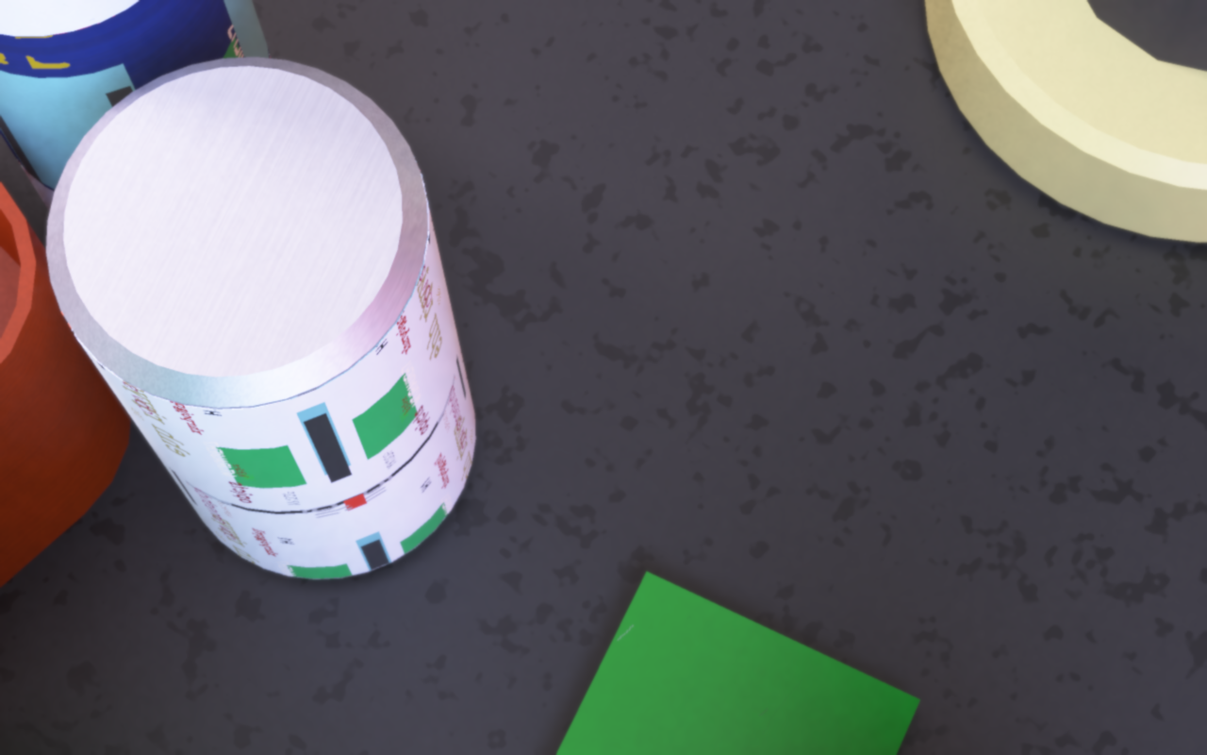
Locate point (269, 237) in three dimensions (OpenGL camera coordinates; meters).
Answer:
(-0.057, 0.024, -0.363)

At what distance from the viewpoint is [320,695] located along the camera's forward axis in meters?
0.46

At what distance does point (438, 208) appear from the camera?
498 millimetres

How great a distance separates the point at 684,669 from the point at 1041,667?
7.8 cm

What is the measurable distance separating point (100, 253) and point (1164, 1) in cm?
23.0

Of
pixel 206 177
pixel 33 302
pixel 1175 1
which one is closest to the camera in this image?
pixel 206 177

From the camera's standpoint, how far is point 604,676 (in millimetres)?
451

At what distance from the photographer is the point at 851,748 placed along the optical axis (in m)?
0.45

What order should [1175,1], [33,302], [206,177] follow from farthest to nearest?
[1175,1], [33,302], [206,177]

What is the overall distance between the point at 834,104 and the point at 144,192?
0.643ft

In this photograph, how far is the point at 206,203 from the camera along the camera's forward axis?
1.199 ft

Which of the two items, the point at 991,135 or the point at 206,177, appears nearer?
the point at 206,177

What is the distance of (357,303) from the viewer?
359mm

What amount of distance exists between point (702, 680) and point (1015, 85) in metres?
0.15

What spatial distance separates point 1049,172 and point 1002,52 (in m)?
0.03

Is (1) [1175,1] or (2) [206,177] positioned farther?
(1) [1175,1]

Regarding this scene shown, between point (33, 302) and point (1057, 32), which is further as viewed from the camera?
point (1057, 32)

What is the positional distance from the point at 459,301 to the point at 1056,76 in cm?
14.3

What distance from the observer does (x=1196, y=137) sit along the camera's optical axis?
1.519 feet

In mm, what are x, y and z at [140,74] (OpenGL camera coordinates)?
(-88, 58, -407)

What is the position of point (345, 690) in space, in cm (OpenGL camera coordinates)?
(-5.6, -6.7, -46.0)

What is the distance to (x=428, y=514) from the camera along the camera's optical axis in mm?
455

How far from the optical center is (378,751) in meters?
0.46
